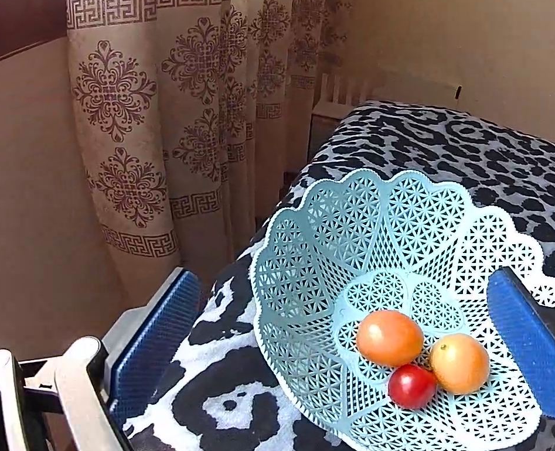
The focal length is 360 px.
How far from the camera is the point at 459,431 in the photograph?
166 mm

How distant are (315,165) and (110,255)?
0.50 metres

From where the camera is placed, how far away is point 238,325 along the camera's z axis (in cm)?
23.5

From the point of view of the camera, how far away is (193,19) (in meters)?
0.50

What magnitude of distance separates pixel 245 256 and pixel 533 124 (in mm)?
1674

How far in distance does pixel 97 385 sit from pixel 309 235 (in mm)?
194

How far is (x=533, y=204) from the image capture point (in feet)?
1.11

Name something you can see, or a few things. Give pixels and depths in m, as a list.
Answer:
- curtain [203, 68]: 0.554 m
- small red tomato [411, 386]: 0.190 m
- blue lattice basket [373, 232]: 0.278 m

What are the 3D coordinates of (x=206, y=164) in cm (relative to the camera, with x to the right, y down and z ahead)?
(-13.6, -11.1, 66.5)

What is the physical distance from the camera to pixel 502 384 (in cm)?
18.9

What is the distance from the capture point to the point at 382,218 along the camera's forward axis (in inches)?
11.01

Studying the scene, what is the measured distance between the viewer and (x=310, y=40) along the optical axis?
3.930ft

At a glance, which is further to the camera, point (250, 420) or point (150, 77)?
point (150, 77)

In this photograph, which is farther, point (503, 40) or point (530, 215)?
point (503, 40)

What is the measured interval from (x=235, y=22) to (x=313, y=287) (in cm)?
62.9

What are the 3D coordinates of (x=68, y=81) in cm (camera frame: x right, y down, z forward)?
(-33.1, -20.1, 45.5)

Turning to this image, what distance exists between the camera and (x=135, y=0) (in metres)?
0.37

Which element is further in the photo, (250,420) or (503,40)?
(503,40)
